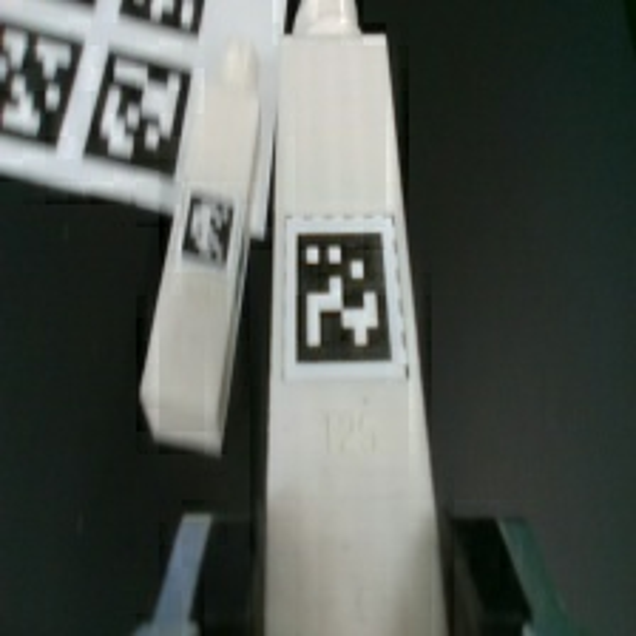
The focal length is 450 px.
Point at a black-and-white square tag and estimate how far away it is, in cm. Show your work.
Pixel: (137, 120)
Edges: (97, 103), (182, 124)
Apparent span = √((182 - 97)² + (124 - 103)²) = 88 px
Actual span ≈ 4.6 cm
Distance from the camera = focal length × actual span / apparent span = 450 × 4.6 / 88 = 23.5 cm
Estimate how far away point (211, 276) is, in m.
0.20
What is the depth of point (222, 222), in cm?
20.6
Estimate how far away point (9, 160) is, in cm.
23.2
